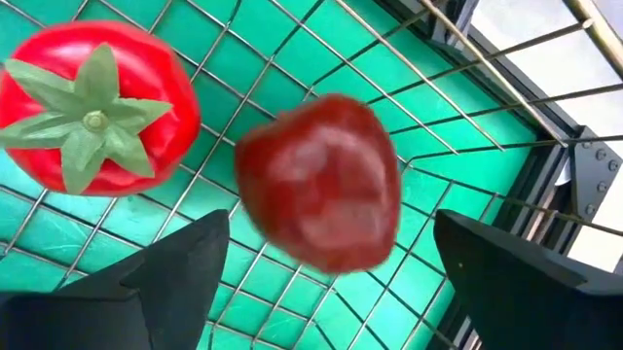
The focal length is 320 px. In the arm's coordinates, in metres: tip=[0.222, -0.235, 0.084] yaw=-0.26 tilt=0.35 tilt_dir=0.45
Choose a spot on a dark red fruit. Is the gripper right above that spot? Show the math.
Dark red fruit: at (320, 195)
Going straight down, the gripper lands at: (321, 211)
Offset right in the picture ≈ -0.001 m
Offset up in the picture ≈ 0.006 m
Picture right, in the arm's axes = (cos(yaw), sin(yaw)) = (cos(-0.26), sin(-0.26)) = (0.966, -0.257)
Picture up, in the arm's axes = (-sin(yaw), cos(yaw)) = (0.257, 0.966)
Move = offset right × picture right + offset up × picture up = -0.001 × (0.966, -0.257) + 0.006 × (0.257, 0.966) = (0.001, 0.006) m
Goal = tip + move = (0.222, -0.235) + (0.001, 0.006) = (0.223, -0.229) m
Length of the move = √(0.001² + 0.006²) = 0.006 m
Lined up (within 0.02 m)? 0.006 < 0.02, so yes
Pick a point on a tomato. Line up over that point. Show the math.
Tomato: at (92, 108)
Going straight down, the gripper lands at: (321, 211)
Offset right in the picture ≈ -0.079 m
Offset up in the picture ≈ 0.040 m
Picture right, in the arm's axes = (cos(yaw), sin(yaw)) = (cos(-0.26), sin(-0.26)) = (0.966, -0.257)
Picture up, in the arm's axes = (-sin(yaw), cos(yaw)) = (0.257, 0.966)
Move = offset right × picture right + offset up × picture up = -0.079 × (0.966, -0.257) + 0.040 × (0.257, 0.966) = (-0.066, 0.059) m
Goal = tip + move = (0.222, -0.235) + (-0.066, 0.059) = (0.156, -0.176) m
Length of the move = √((-0.066)² + 0.059²) = 0.089 m
Lined up before moving (within 0.02 m)? 0.089 ≥ 0.02, so no
